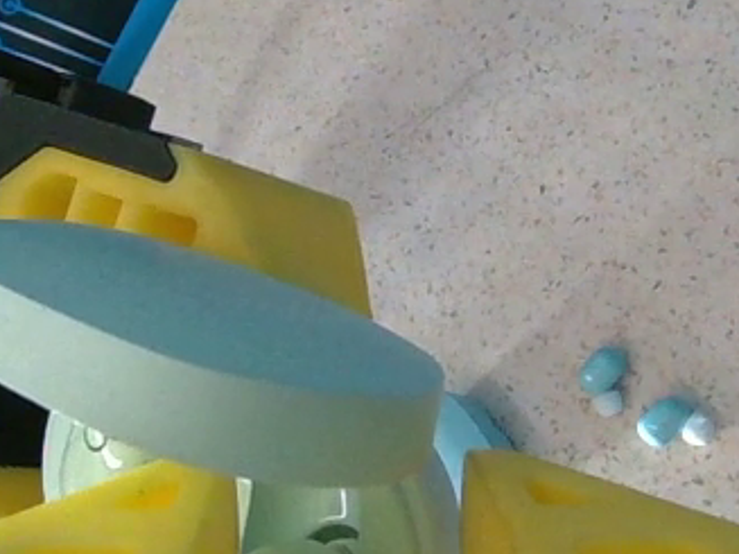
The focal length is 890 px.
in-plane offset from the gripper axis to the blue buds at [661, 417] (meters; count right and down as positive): (0.123, 0.164)
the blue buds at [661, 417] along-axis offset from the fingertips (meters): 0.193
